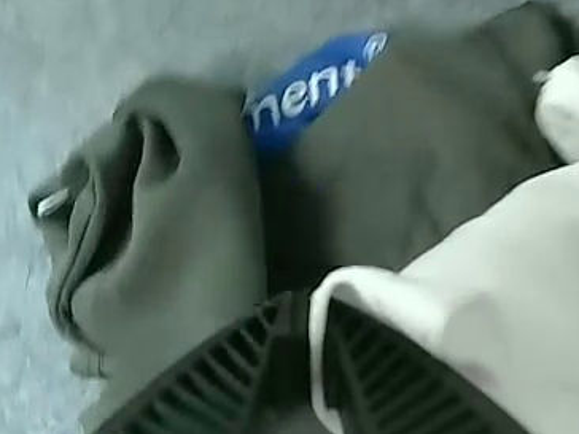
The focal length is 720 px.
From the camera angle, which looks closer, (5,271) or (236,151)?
(236,151)

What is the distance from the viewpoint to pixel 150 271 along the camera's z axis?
23.1 centimetres

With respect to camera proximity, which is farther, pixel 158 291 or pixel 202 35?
pixel 202 35

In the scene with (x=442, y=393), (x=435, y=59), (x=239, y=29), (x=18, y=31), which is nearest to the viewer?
(x=442, y=393)

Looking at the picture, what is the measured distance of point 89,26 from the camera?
390 millimetres

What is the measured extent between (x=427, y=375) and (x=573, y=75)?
15.2 cm

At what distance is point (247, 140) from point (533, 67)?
0.101 meters

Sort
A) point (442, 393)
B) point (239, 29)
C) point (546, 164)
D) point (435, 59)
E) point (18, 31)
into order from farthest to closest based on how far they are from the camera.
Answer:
point (18, 31), point (239, 29), point (435, 59), point (546, 164), point (442, 393)

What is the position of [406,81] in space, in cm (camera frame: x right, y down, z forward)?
(4.1, -4.8, 24.9)

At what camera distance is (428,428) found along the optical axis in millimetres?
95

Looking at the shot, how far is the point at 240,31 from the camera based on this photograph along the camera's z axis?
0.348 meters

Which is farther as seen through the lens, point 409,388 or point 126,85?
point 126,85

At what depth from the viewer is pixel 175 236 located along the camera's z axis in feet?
0.761

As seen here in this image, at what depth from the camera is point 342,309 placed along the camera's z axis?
126mm

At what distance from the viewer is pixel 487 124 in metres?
0.234

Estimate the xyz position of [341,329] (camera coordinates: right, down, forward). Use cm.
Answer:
(0.9, 1.9, 12.0)

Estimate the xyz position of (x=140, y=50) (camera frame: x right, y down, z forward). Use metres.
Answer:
(-0.076, -0.085, 0.372)

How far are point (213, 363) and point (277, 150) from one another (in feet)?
0.543

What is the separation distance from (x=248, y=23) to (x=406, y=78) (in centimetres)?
12.3

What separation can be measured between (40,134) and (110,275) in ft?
0.595

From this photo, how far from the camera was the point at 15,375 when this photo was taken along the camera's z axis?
36.4 centimetres

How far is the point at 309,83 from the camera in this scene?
0.924 ft
